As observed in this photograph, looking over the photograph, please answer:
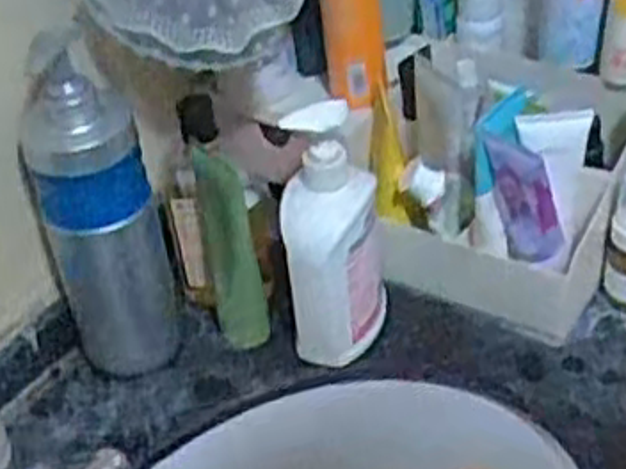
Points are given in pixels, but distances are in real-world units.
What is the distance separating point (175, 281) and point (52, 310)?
0.099 metres

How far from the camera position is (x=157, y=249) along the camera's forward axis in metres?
0.848

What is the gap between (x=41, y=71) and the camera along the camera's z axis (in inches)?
27.11

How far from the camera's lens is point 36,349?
815 mm

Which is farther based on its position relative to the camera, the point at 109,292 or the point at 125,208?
the point at 109,292

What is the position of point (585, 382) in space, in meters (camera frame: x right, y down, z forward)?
(0.194, 0.105, 0.797)

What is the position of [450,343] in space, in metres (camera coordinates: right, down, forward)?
(0.102, 0.081, 0.828)

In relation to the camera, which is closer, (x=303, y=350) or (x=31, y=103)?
(x=31, y=103)

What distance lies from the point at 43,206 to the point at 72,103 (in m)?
0.071

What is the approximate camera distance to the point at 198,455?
800 mm

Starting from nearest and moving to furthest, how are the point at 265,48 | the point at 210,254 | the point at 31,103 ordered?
the point at 31,103 → the point at 265,48 → the point at 210,254

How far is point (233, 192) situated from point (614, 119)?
0.955 feet

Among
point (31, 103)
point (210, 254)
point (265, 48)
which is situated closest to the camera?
point (31, 103)

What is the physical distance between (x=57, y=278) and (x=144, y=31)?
0.197m

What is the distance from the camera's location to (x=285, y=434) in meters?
0.829

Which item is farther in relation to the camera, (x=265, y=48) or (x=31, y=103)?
(x=265, y=48)

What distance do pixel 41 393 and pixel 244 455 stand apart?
15.5 cm

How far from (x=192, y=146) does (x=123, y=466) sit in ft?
0.928

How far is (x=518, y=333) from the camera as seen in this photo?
2.687ft

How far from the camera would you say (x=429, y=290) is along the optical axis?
0.842m

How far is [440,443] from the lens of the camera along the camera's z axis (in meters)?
0.853

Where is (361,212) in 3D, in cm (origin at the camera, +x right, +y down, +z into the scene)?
(3.3, -1.5, 77.1)

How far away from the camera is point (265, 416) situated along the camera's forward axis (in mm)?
817
